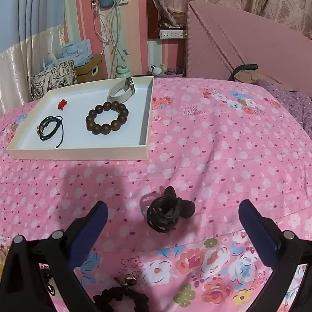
**Would the black hair clip located at (167, 213) go between two walls 6cm apart? (yes/no)**
Yes.

**Is the black hair clip located at (167, 213) farther from the camera than the small red charm located at (62, 104), or is it the other way around?**
small red charm

